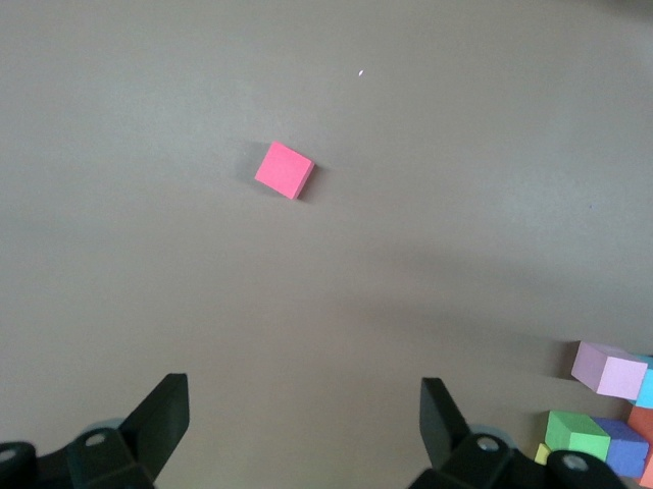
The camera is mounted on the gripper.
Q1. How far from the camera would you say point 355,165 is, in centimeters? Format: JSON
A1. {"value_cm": 59.6}

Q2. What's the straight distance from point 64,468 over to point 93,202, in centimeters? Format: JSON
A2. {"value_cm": 60.6}

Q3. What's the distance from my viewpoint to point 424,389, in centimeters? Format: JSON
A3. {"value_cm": 14.8}

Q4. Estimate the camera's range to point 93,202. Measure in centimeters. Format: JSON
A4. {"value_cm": 61.1}

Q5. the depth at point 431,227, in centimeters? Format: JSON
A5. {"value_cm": 60.8}

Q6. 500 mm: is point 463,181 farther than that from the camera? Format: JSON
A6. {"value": true}

